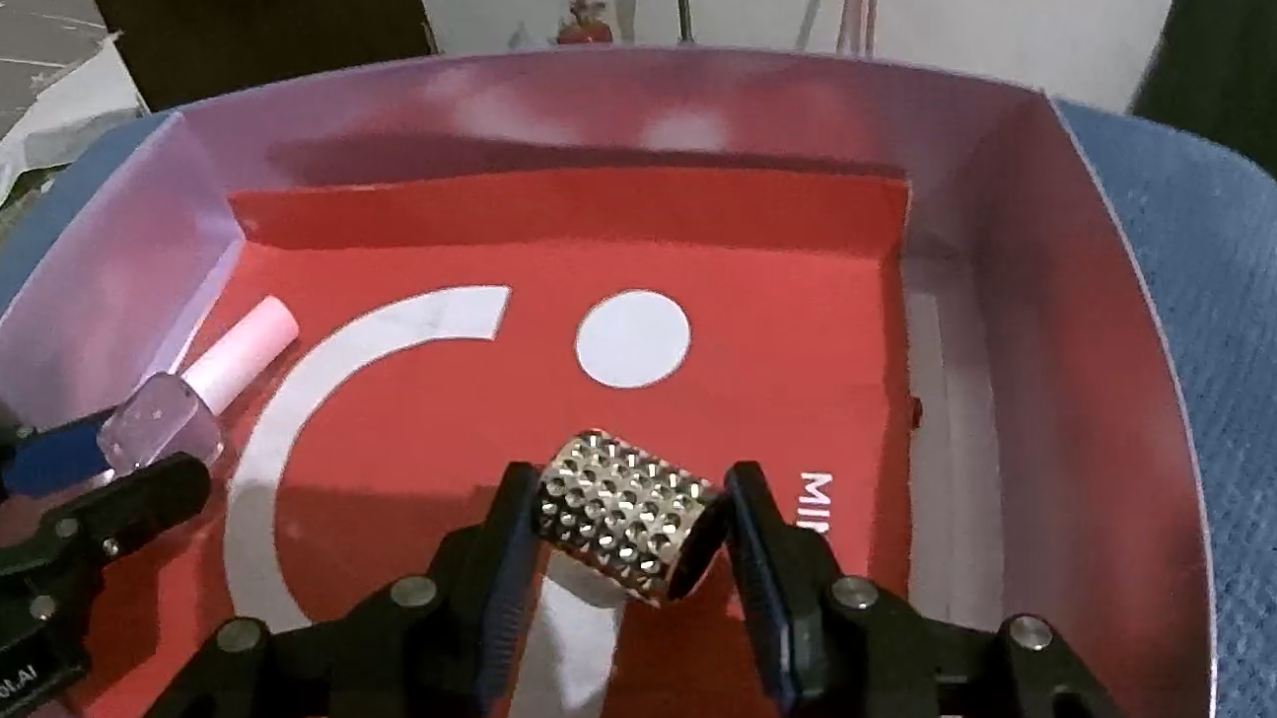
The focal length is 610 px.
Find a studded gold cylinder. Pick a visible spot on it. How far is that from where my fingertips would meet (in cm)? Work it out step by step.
Where the fingertips would meet: at (635, 494), depth ≈ 12.9 cm
Studded gold cylinder: at (615, 507), depth ≈ 10.3 cm
Forward = object depth − fingertip depth = 10.3 − 12.9 = -2.6 cm
Right of the fingertips ≈ -0.4 cm
Down from the fingertips ≈ -0.5 cm
Total distance = √(forward² + right² + down²) = √((-2.6)² + (-0.4)² + (-0.5)²) = 2.7 cm
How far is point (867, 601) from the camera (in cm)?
7.0
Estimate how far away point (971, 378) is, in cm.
14.8
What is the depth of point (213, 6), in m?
0.73
